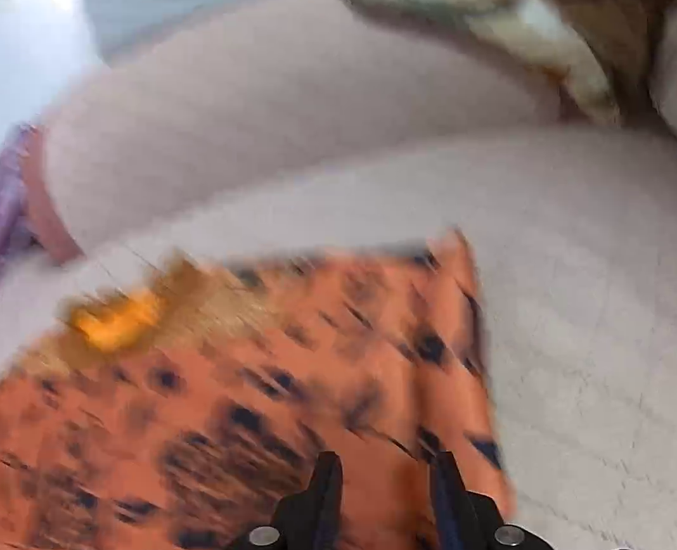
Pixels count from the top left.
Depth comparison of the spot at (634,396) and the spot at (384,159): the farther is the spot at (384,159).
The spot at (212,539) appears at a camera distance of 16.5 centimeters.
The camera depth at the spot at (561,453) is 16.9 centimeters.
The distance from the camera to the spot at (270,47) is 37.0 centimeters.
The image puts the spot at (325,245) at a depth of 33.4 centimeters.
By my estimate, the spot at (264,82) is 37.3 centimeters from the camera.
